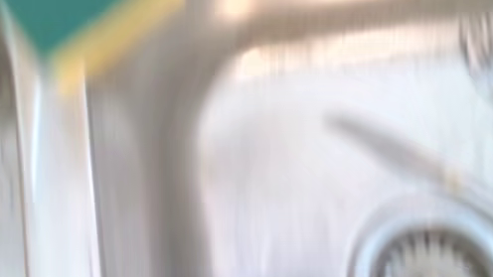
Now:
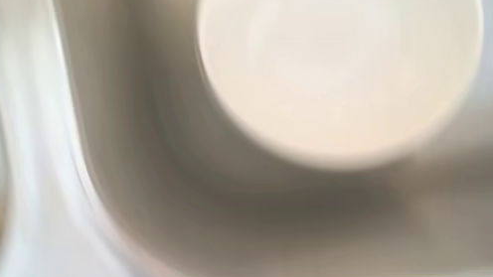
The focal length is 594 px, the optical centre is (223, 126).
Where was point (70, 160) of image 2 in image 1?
out of view
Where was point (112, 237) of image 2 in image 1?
out of view
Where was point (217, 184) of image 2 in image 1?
out of view
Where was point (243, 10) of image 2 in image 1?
out of view
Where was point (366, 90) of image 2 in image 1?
out of view
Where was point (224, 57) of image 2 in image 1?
out of view
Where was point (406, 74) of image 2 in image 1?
out of view
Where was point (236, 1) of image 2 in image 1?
out of view
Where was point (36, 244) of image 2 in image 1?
out of view
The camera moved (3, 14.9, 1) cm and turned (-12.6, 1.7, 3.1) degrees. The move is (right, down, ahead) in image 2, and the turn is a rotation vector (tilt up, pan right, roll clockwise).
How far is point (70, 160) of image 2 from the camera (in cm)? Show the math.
Match in image 1: out of view, so can't triangulate
Estimated depth ≈ 22.8 cm
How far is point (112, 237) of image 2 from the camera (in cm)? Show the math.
Match in image 1: out of view, so can't triangulate
Estimated depth ≈ 22.9 cm
